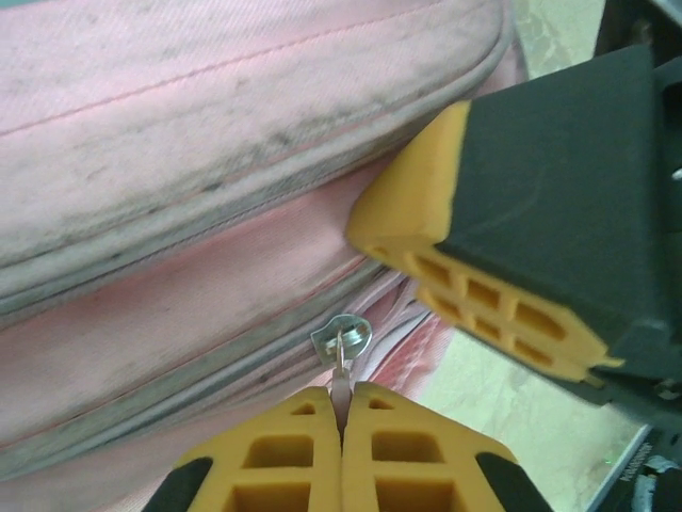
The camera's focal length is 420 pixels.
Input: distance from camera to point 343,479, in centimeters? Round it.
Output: Roughly 6 centimeters from the viewpoint.
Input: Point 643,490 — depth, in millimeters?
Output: Depth: 315 millimeters.
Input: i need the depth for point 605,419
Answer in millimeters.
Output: Its depth is about 330 millimeters.
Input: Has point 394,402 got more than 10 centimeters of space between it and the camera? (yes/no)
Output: no
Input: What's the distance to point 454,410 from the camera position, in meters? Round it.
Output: That's 0.25 meters.
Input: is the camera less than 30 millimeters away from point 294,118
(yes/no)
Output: no
